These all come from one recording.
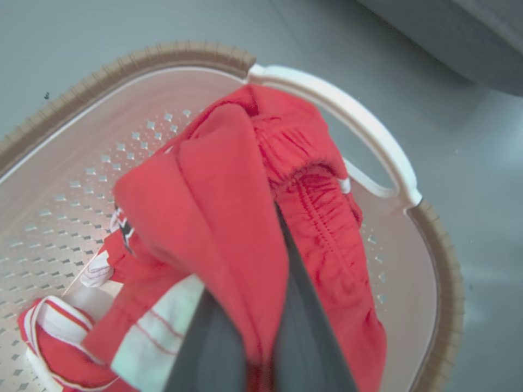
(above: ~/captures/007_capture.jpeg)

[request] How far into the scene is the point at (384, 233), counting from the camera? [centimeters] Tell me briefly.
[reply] The point at (384, 233) sits about 16.1 centimeters away.
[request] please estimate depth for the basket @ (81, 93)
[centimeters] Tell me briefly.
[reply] Estimated at 14.2 centimeters.
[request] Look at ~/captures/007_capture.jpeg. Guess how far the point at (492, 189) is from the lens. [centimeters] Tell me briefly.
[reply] Roughly 32.3 centimeters.
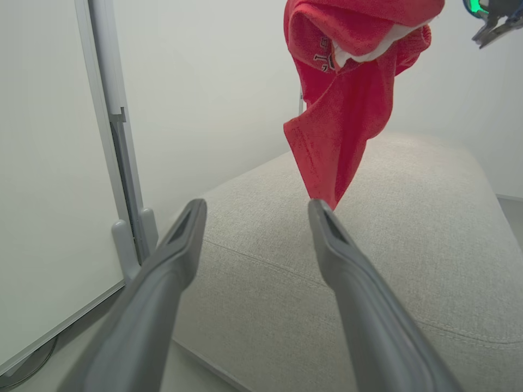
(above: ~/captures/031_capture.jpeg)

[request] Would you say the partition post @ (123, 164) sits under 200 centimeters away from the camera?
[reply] yes
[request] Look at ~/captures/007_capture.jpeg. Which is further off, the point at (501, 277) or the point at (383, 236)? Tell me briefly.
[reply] the point at (501, 277)
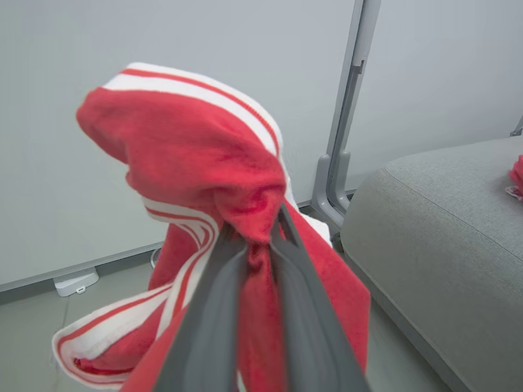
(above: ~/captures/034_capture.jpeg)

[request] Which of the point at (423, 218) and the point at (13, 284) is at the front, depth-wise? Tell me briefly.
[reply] Closer: the point at (423, 218)
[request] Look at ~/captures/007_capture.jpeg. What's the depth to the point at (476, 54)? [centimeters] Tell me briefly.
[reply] It's about 24.4 centimeters away.
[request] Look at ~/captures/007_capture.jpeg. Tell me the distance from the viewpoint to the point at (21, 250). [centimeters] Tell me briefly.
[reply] Approximately 18.4 centimeters.
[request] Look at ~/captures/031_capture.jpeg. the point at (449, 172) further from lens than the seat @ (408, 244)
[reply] yes
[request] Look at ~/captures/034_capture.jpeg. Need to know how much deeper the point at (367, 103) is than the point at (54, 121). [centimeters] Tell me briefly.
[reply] Estimated 29.7 centimeters.
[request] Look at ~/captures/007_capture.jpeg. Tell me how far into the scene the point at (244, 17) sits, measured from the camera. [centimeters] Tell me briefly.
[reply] It's 34.7 centimeters away.
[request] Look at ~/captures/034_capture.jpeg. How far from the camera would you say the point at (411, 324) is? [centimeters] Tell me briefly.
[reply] Maybe 49.6 centimeters.
